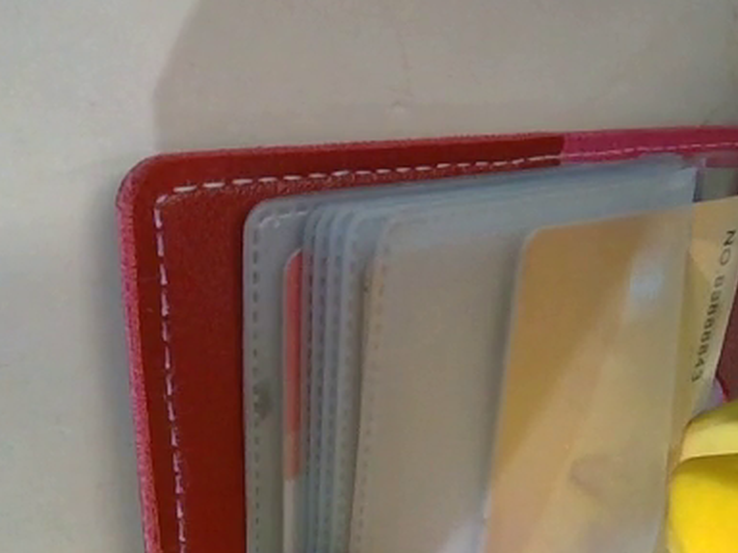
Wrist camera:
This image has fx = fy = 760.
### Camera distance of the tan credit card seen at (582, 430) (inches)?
That's 4.2in.

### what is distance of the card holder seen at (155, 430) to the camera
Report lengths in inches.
The card holder seen at (155, 430) sits about 3.0in away.

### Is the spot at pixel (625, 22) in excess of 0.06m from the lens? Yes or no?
Yes.

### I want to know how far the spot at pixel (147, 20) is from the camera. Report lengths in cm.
It's 7.1cm away.

